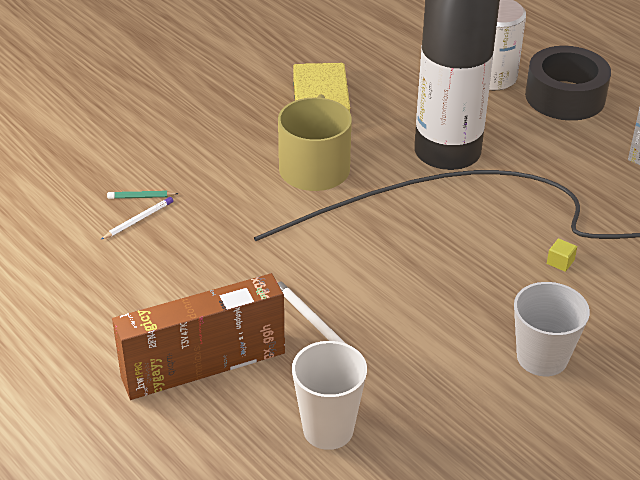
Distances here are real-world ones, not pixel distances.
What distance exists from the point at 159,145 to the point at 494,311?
508 millimetres

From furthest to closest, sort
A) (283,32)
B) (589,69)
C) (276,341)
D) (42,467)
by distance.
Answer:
(283,32) → (589,69) → (276,341) → (42,467)

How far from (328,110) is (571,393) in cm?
49.3

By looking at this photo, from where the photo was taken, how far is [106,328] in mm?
1356

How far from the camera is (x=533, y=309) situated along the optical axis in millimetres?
1320

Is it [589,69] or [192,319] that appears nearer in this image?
[192,319]

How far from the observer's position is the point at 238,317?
1.264 meters

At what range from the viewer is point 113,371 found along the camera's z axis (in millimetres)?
1309

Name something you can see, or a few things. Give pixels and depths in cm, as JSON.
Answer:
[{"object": "mug", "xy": [310, 155], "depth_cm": 149.9}, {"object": "box", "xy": [200, 335], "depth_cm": 125.8}]

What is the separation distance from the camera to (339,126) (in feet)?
5.124

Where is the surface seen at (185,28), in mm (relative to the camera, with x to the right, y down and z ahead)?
(-200, -314, 1815)

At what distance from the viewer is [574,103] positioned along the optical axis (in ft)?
5.357

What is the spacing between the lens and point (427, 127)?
1.543m

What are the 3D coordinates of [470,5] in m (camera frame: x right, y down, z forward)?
(0.174, -0.271, 1.413)

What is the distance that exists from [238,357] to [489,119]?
552mm

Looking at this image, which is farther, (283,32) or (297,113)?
(283,32)

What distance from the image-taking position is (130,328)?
4.034 feet

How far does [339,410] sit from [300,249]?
1.037 ft
